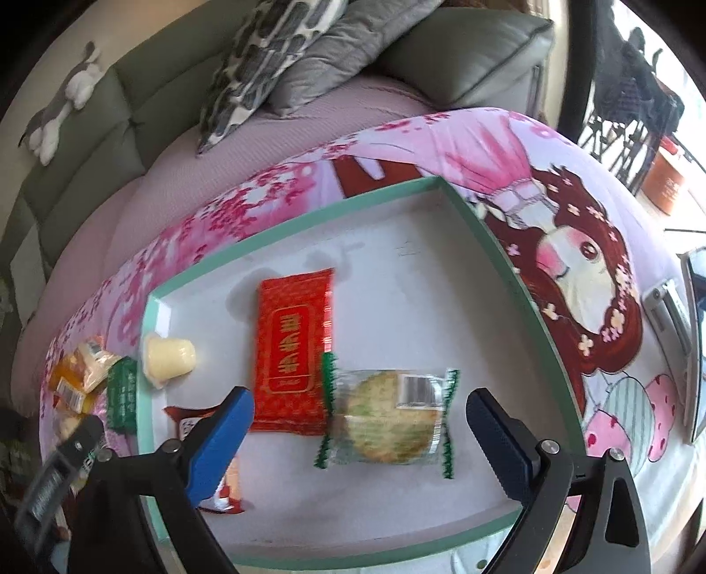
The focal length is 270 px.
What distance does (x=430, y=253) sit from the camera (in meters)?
0.19

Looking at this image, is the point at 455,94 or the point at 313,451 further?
the point at 455,94

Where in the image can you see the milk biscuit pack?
[221, 486]

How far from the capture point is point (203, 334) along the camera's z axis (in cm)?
20.4

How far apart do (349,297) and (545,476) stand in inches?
6.27

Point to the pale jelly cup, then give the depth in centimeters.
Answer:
(170, 358), 17.0 centimeters

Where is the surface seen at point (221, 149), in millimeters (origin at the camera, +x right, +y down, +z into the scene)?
(-227, -270, 350)

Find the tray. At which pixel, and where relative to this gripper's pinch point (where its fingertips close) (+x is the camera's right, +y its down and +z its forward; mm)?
(503, 262), offset (88, -67, 18)

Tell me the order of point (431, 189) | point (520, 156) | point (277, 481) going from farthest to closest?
point (520, 156) > point (431, 189) > point (277, 481)

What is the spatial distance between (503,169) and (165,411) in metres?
0.36

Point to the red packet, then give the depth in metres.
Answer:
[292,354], 0.165 metres

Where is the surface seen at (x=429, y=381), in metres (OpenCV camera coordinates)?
(0.037, 0.036, 0.134)

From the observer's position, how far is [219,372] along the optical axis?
7.29 inches

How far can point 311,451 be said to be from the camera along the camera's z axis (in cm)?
14.8

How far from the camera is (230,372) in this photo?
0.603 feet

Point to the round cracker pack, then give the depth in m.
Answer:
(388, 416), 0.128 m

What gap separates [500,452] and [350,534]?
11.0cm

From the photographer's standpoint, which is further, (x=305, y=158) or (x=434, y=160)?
(x=305, y=158)

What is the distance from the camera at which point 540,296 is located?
15.7 cm

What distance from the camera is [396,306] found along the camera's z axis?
0.18 metres

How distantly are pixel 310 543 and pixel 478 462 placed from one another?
0.375ft

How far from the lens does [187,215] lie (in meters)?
0.31
